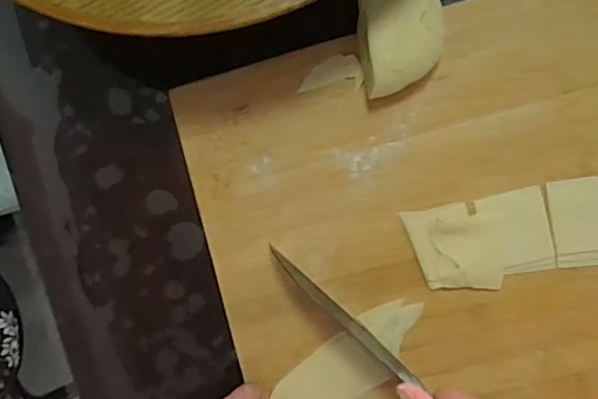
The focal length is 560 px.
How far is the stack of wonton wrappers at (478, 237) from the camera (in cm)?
45.3
